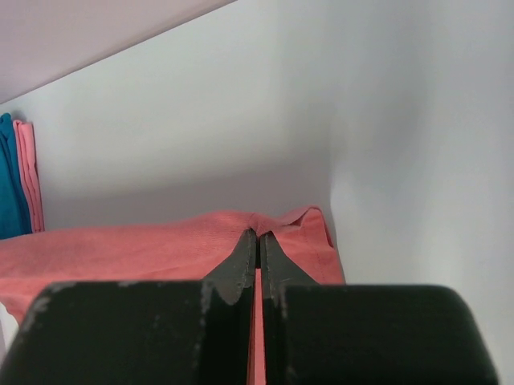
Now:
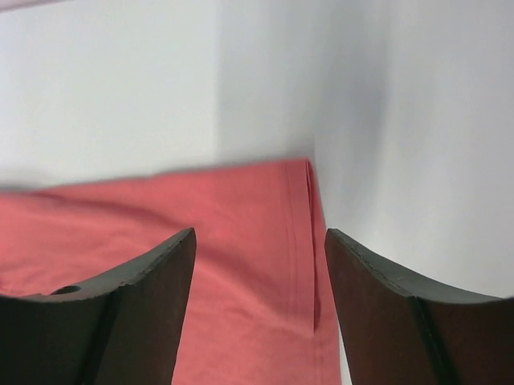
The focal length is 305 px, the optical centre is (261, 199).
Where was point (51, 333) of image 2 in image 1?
on the gripper
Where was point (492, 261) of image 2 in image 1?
out of view
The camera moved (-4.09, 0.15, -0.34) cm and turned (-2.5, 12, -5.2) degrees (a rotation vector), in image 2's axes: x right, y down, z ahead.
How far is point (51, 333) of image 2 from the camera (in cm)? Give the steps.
Same point in image 1: it moves with the camera, so can't triangulate
Estimated depth ≈ 4.9 cm
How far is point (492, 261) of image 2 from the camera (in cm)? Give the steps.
Same point in image 1: out of view, so can't triangulate
Estimated depth ≈ 21.7 cm
